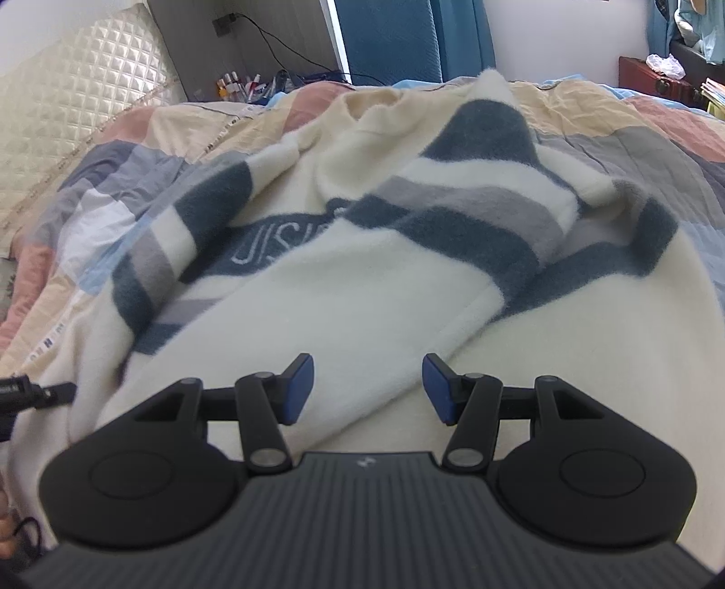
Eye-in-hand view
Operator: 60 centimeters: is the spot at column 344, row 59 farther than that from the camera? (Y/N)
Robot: Y
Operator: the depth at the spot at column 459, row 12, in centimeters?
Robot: 138.9
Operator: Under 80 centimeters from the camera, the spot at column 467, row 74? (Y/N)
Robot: N
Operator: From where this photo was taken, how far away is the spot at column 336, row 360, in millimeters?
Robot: 201
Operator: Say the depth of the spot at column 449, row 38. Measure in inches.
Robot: 58.8
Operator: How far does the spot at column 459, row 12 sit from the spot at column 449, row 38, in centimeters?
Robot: 18.2
